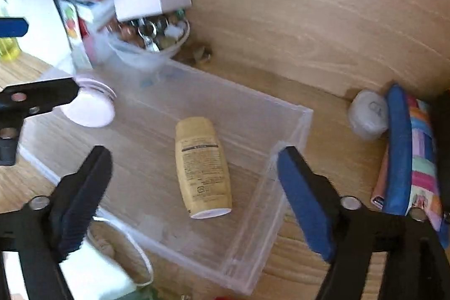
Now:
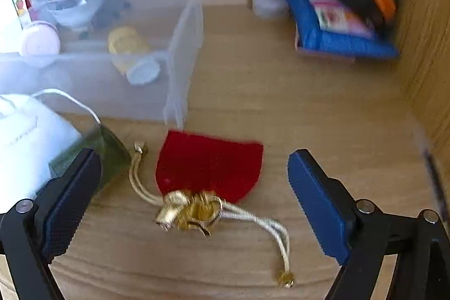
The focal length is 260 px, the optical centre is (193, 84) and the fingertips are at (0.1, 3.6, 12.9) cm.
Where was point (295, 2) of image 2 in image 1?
[397, 138]
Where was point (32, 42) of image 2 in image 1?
[80, 110]
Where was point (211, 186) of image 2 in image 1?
out of view
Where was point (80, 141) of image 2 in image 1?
[130, 292]
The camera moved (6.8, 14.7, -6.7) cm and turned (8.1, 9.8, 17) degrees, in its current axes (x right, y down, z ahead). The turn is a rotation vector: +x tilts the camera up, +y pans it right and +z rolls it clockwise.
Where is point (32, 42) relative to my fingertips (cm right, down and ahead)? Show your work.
Same point in image 1: (80, 110)
Lens distortion: too large to triangulate
Estimated depth ≈ 27.4 cm
Right of the camera ≈ -20.1 cm
Down from the camera ≈ -5.3 cm
From the fingertips = (right, down, depth) − fingertips = (-20.1, -5.3, 27.4) − (0.1, 3.6, 12.9) = (-20.2, -8.9, 14.5) cm
Between the fingers? no
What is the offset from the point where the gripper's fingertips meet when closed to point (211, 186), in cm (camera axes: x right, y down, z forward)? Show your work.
Same point in image 1: out of view, so can't triangulate
Estimated depth ≈ 15.4 cm
Right of the camera ≈ 1.1 cm
Down from the camera ≈ 6.4 cm
From the fingertips = (right, down, depth) − fingertips = (1.1, 6.4, 15.4) − (0.1, 3.6, 12.9) = (1.0, 2.8, 2.5) cm
Between the fingers? no
